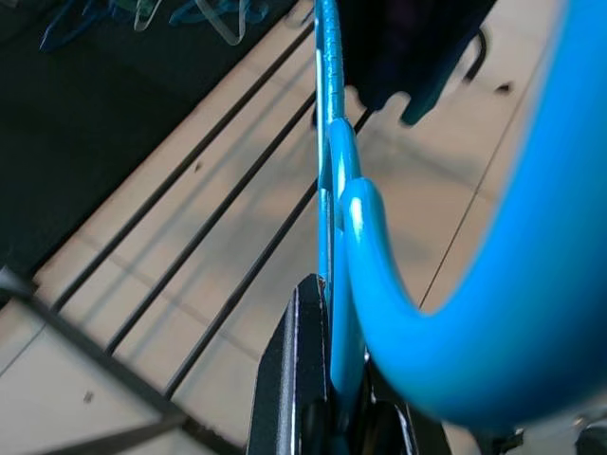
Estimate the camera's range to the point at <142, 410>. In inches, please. 24.4 in
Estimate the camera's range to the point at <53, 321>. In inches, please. 26.9 in
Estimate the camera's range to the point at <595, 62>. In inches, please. 1.9 in
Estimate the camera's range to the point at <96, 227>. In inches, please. 29.7 in
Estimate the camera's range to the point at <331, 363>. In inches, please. 2.7 in
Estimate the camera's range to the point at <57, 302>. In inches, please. 27.4 in
